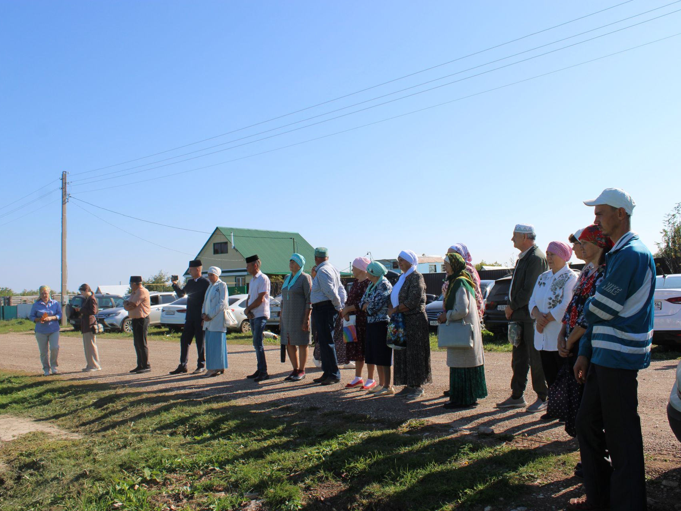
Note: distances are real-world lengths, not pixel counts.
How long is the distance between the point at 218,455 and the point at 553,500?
2794 mm

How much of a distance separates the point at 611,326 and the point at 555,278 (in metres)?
2.21

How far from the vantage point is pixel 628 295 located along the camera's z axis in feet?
10.4

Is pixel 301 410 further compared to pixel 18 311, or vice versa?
pixel 18 311

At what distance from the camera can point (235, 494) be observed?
4177mm

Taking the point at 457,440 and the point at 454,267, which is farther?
the point at 454,267

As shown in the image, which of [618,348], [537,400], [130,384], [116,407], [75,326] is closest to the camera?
[618,348]

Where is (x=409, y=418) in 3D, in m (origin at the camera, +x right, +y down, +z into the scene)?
(0.70, 1.66, 5.75)

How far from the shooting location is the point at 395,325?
6.81 m

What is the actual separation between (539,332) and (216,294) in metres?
5.69

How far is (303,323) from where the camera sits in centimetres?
849

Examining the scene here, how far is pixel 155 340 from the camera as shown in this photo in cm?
1920

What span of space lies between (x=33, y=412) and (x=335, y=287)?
4488mm

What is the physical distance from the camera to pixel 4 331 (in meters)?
29.2

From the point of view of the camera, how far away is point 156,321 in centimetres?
2327

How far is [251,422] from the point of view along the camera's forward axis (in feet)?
19.5

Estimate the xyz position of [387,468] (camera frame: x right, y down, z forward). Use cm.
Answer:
(35, 160, 426)

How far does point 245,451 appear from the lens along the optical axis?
5020 mm

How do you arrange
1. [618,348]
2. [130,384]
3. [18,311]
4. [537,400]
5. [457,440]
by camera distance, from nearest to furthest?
[618,348] < [457,440] < [537,400] < [130,384] < [18,311]

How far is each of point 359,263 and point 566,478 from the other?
16.1ft

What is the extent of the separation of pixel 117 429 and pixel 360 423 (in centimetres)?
278

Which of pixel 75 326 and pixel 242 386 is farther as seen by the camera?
pixel 75 326

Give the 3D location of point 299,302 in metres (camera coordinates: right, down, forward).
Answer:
(-0.63, 0.71, 8.66)
